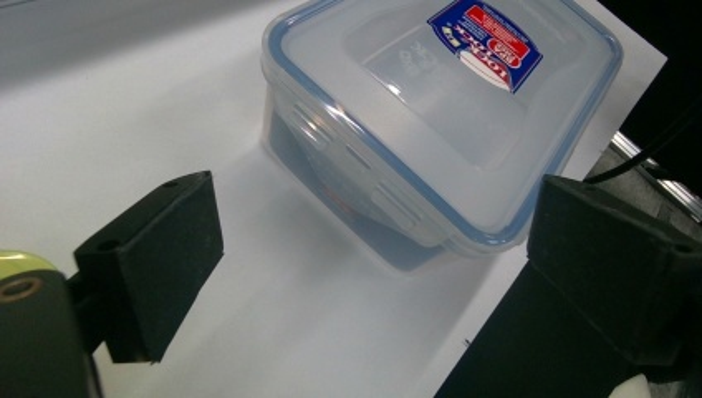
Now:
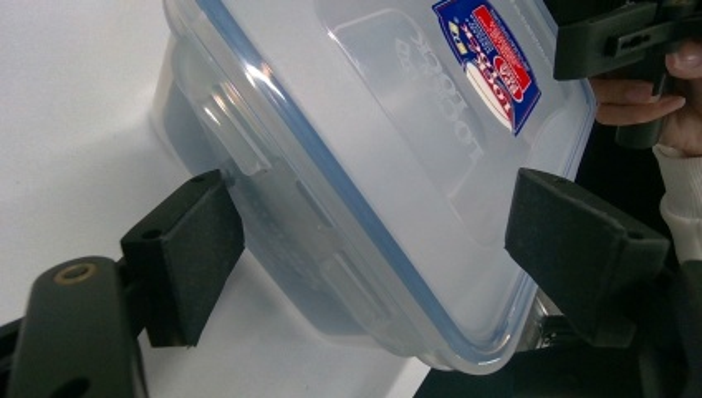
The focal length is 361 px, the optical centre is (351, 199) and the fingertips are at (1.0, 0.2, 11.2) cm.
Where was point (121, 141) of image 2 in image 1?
[246, 159]
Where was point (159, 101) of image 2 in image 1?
[265, 128]
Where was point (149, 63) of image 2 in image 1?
[256, 109]
